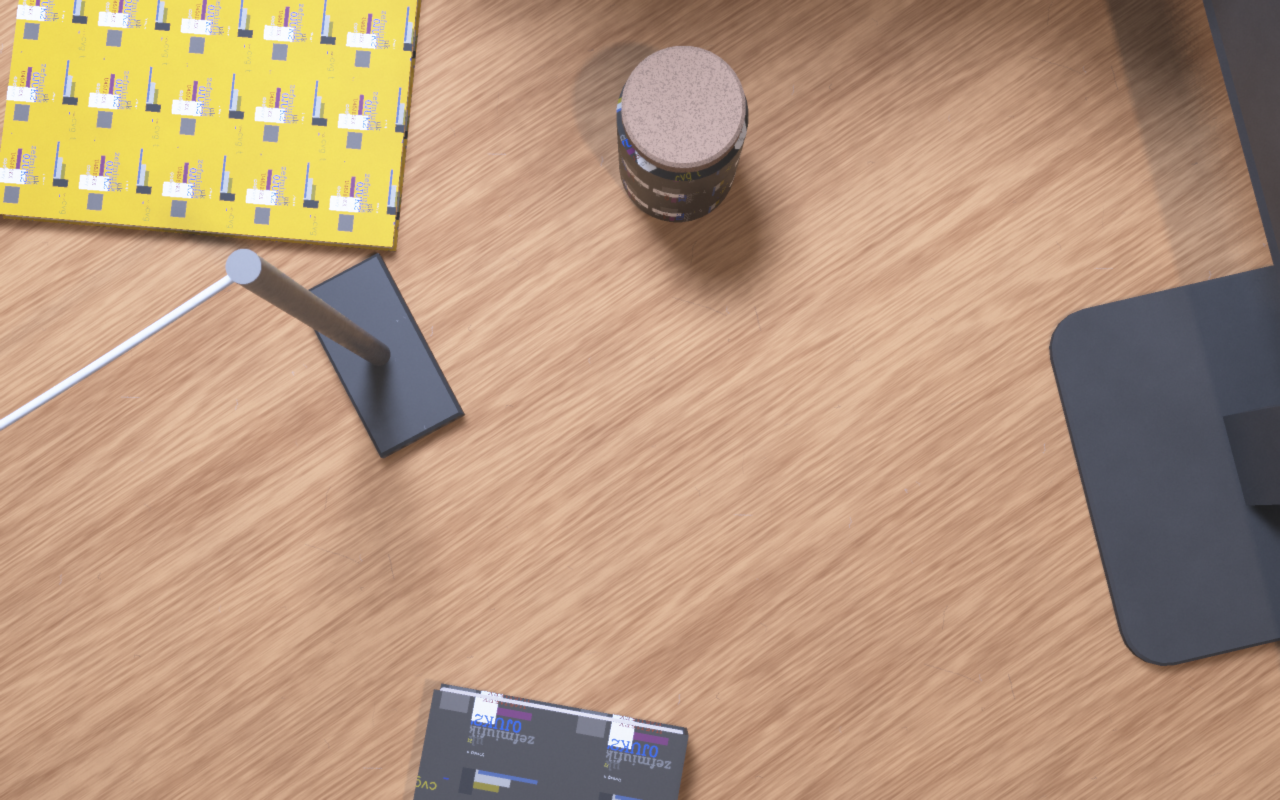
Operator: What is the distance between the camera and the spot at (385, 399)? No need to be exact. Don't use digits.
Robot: thirty-five inches
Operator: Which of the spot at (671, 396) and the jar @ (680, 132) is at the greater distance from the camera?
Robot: the spot at (671, 396)
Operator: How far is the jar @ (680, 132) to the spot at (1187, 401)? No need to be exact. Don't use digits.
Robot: fourteen inches
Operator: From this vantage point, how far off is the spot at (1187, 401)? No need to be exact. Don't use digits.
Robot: thirty-six inches
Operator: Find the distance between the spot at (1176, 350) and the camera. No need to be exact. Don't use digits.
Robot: thirty-six inches
